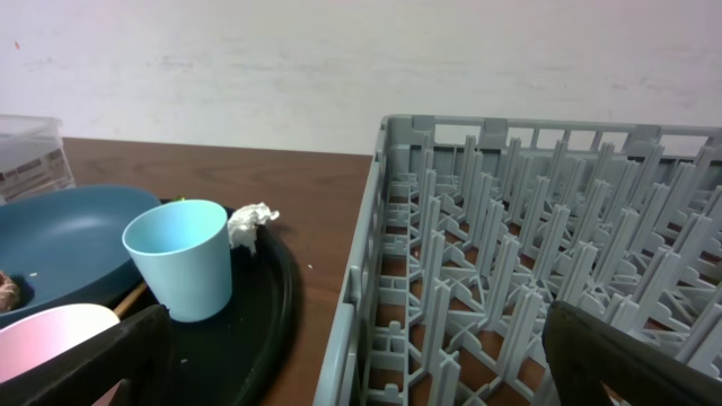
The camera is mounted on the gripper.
Looking at the image, is the round black tray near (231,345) situated on the gripper's left or right? I'm going with left.
Looking at the image, is the large dark blue bowl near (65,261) situated on the gripper's left or right? I'm going with left.
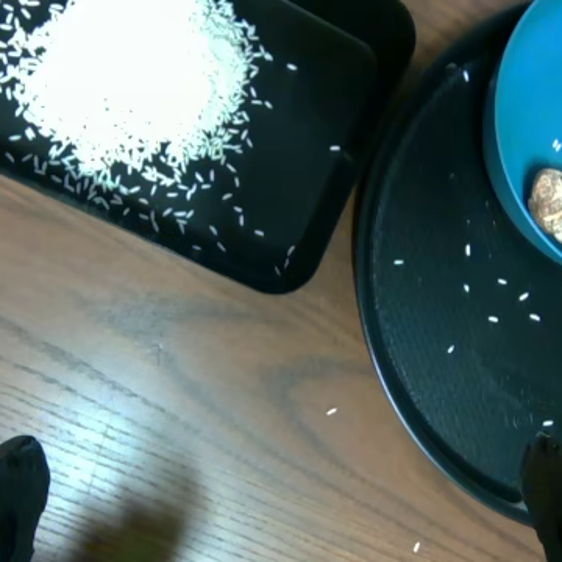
Looking at the image, is the round black tray near (486,380) situated on the gripper's left or right? I'm going with right.
Looking at the image, is the shallow black rectangular tray near (347,39) situated on the gripper's left or right? I'm going with right.
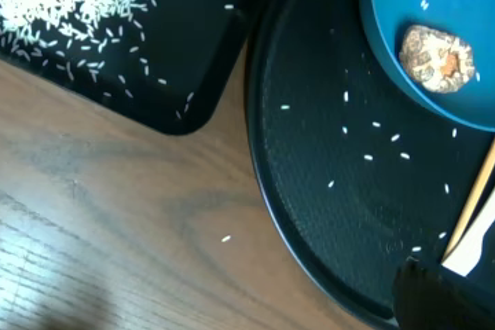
Looking at the image, is the round black tray near (358,208) situated on the gripper's left or right? I'm going with right.
